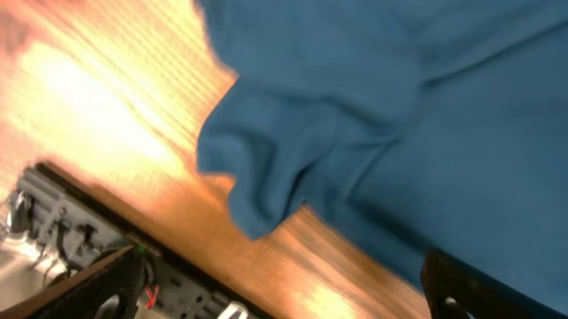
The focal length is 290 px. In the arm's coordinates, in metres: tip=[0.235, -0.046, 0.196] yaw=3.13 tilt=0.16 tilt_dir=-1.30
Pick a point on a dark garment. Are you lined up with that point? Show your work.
Dark garment: at (387, 120)
Going straight down, the gripper lands at: (293, 131)
Offset right in the image ≈ 0.095 m
Offset up in the image ≈ 0.013 m
Image right, in the arm's axes = (cos(yaw), sin(yaw)) = (cos(3.13), sin(3.13)) = (-1.000, 0.012)
Image up, in the arm's axes = (-sin(yaw), cos(yaw)) = (-0.012, -1.000)
Move = offset right × image right + offset up × image up = 0.095 × (-1.000, 0.012) + 0.013 × (-0.012, -1.000) = (-0.095, -0.012) m
Goal = tip + move = (0.235, -0.046) + (-0.095, -0.012) = (0.140, -0.058) m
Distance to move = √((-0.095)² + (-0.012)²) = 0.096 m
Lined up (within 0.02 m)? 0.096 ≥ 0.02, so no
